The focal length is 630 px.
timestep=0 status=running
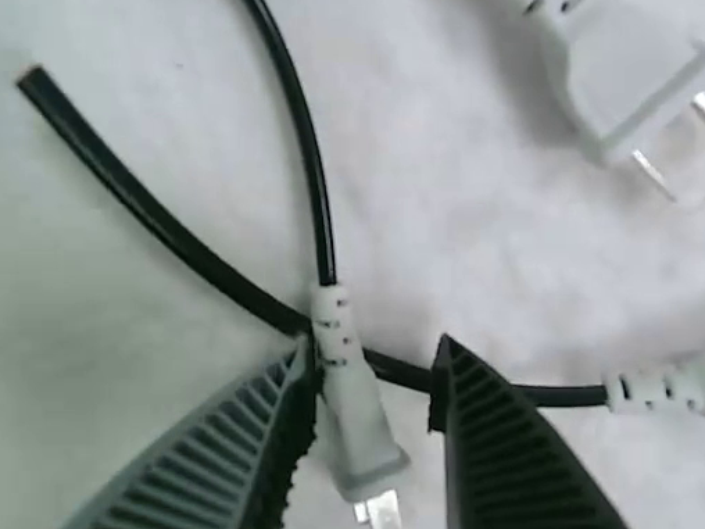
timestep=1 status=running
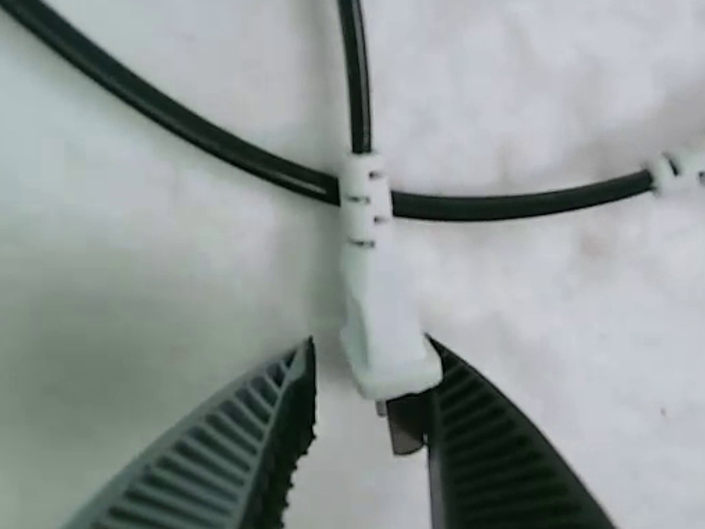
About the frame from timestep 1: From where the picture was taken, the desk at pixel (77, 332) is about 12 centimeters away.
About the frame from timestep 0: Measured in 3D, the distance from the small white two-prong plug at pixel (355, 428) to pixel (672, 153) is 8 centimeters.
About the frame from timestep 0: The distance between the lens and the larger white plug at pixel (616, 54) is 10 centimeters.
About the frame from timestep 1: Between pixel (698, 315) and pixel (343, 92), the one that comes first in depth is pixel (343, 92).
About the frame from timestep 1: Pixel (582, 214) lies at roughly 12 centimeters from the camera.
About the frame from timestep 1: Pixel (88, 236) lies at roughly 11 centimeters from the camera.
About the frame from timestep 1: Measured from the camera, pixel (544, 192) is 11 centimeters away.
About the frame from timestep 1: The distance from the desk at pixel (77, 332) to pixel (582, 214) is 10 centimeters.
